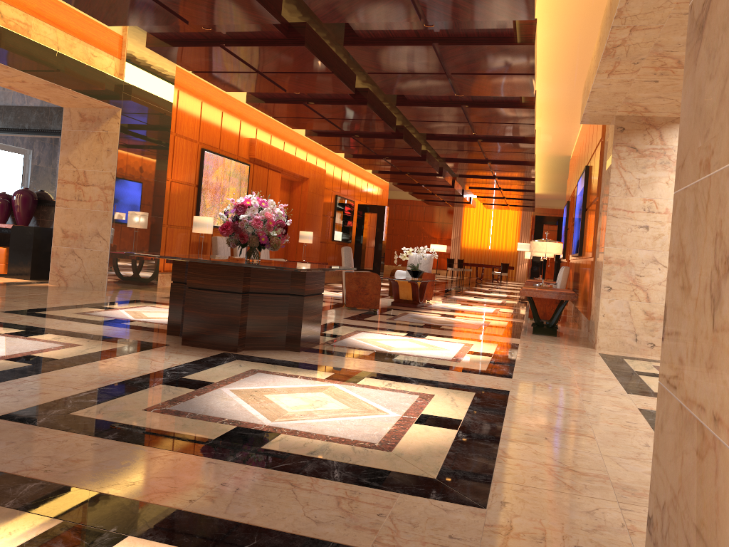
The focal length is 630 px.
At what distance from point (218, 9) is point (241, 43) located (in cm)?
118

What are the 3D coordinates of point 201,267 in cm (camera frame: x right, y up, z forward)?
(-138, -16, 531)

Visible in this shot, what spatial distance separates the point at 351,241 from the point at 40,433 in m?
18.9

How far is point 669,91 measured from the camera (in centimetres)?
620

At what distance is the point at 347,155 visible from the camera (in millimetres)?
16381

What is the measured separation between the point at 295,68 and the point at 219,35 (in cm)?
117

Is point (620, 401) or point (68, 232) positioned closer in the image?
point (620, 401)

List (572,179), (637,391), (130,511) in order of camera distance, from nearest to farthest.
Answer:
(130,511) < (637,391) < (572,179)

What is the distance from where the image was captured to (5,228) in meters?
10.8

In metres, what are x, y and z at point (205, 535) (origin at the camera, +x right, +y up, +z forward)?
(-0.50, -0.90, 1.97)

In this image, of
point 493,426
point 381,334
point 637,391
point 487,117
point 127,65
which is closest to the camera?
point 493,426

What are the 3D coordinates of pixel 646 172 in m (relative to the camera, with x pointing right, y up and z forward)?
(3.23, 0.87, 7.24)

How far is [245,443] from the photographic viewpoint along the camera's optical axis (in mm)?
2905

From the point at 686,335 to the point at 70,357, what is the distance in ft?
13.5

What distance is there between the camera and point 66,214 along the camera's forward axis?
380 inches

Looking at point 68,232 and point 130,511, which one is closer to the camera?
point 130,511

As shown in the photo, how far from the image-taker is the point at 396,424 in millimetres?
3428

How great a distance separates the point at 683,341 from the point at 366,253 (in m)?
22.3

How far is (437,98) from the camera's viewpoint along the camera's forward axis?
9828 mm

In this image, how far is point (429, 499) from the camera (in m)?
2.42

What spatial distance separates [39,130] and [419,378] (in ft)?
30.4

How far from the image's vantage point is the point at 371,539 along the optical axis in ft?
6.70
